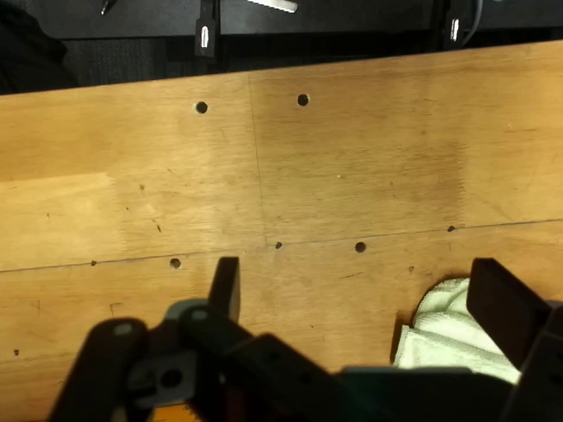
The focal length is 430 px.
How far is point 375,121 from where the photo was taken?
13.65 inches

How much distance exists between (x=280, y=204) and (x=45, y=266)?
211 mm

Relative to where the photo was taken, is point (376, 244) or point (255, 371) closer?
point (255, 371)

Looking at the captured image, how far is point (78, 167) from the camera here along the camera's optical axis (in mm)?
350

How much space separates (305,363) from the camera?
0.089 metres

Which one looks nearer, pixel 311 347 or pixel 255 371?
pixel 255 371

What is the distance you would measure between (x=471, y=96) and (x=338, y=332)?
22.9 centimetres

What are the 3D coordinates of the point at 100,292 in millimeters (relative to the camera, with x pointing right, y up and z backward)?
(-160, -72, -377)

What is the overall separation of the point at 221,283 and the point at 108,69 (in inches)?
39.30

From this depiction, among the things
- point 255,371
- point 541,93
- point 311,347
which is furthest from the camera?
point 311,347

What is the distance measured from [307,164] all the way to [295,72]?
0.237 feet

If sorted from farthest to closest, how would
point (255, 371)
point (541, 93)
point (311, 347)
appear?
point (311, 347), point (541, 93), point (255, 371)

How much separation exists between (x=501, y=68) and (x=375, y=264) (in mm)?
185

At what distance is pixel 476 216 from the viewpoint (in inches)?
14.48

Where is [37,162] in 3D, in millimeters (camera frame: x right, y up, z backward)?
(-200, 40, -349)

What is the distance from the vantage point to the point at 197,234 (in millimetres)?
366

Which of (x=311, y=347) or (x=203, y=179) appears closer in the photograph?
(x=203, y=179)

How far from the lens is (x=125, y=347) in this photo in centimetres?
9.8

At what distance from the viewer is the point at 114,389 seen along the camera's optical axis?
0.086 meters

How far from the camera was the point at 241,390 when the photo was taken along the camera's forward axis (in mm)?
92

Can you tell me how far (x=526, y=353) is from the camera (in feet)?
0.420

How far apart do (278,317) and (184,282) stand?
9.0cm

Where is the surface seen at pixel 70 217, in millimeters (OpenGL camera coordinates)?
(-178, -6, -360)
